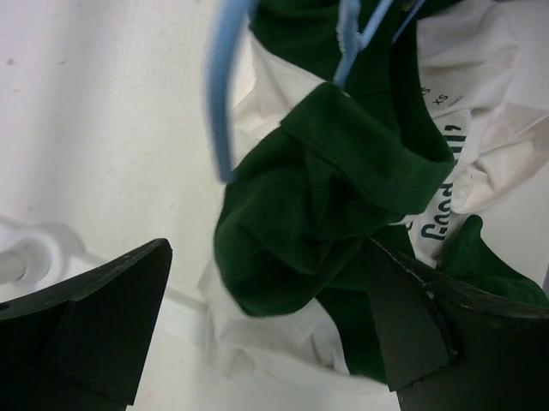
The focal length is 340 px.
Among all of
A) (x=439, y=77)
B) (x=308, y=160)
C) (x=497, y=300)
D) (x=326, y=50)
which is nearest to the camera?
(x=497, y=300)

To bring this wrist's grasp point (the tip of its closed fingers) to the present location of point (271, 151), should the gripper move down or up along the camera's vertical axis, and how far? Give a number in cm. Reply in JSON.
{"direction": "up", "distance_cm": 4.0}

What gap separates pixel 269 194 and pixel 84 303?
0.246ft

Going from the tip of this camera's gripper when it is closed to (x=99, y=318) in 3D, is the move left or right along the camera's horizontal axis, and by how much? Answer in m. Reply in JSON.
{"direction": "left", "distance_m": 0.043}

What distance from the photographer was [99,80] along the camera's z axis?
0.932ft

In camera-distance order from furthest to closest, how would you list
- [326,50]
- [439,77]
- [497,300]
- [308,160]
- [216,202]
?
[216,202], [439,77], [326,50], [308,160], [497,300]

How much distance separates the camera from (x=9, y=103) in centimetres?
29.0

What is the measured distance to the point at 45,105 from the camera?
28.9 centimetres

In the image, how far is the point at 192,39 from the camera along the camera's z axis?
277 millimetres

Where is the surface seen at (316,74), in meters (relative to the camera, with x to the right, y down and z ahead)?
(0.026, -0.090, 0.223)

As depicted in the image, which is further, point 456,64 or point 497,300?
point 456,64

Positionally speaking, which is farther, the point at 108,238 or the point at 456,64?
the point at 108,238

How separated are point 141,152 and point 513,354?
290 mm

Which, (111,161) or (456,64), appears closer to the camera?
(456,64)

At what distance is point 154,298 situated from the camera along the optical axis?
0.133 meters

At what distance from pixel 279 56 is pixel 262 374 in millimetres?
265

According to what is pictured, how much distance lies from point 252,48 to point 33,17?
0.191m

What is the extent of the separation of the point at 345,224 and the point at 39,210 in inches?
11.36

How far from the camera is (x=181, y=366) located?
305mm

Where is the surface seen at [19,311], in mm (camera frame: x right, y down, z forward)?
(-57, 22, 73)

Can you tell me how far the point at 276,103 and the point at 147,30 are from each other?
0.423ft

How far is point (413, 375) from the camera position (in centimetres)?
9.4

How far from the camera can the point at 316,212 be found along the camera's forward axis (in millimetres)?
132

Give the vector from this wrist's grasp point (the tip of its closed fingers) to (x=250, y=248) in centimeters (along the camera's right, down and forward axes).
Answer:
(-0.5, 0.0, -0.7)

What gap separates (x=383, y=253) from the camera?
0.122 m

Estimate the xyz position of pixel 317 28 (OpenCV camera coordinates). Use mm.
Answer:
(26, -115, 211)

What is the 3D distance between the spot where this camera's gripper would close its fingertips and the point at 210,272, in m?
0.159
